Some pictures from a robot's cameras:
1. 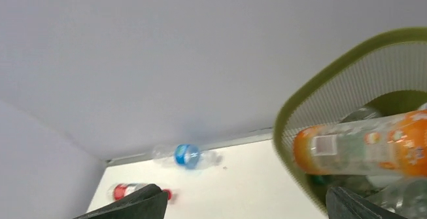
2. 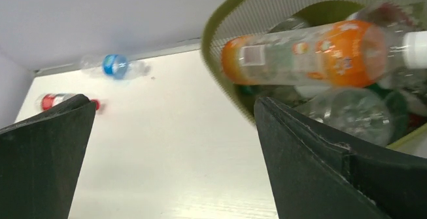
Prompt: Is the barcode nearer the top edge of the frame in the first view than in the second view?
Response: no

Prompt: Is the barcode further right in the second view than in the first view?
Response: no

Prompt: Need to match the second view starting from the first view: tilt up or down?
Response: down

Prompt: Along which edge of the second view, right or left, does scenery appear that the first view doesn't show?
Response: right

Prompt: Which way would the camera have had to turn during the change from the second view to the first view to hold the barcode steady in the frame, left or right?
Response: right

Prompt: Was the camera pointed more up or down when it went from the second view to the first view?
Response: up

